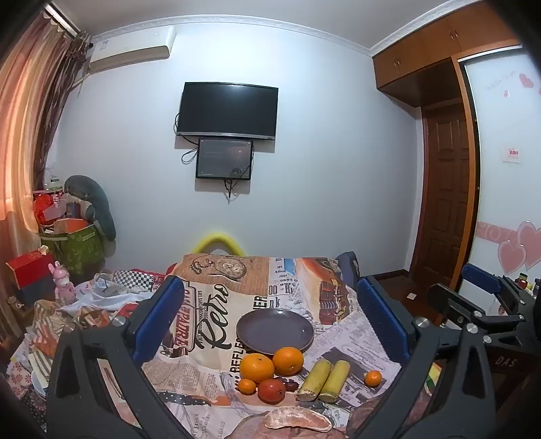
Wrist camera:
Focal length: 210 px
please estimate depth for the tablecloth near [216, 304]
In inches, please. Approx. 21.8 in.
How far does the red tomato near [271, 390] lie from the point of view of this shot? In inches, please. Approx. 10.3 in.
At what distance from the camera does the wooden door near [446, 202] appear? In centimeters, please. Approx. 154.3 cm.
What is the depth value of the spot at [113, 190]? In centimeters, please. Approx. 127.8 cm.
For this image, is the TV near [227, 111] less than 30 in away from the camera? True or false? False.
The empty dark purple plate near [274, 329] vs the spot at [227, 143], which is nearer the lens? The empty dark purple plate near [274, 329].
